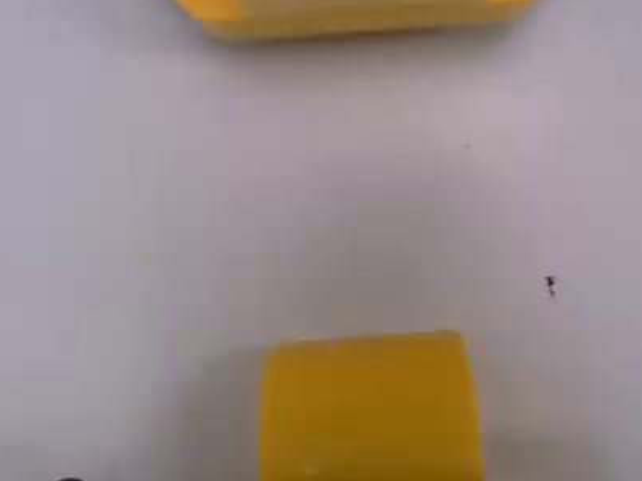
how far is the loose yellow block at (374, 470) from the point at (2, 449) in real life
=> 6.8 cm
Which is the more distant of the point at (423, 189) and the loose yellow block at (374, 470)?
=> the point at (423, 189)
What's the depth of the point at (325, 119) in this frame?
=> 10.2 cm
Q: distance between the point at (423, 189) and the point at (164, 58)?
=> 4.6 cm
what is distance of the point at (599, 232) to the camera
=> 9.9 cm
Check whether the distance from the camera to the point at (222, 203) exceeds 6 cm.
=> yes
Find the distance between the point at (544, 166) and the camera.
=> 9.9 cm
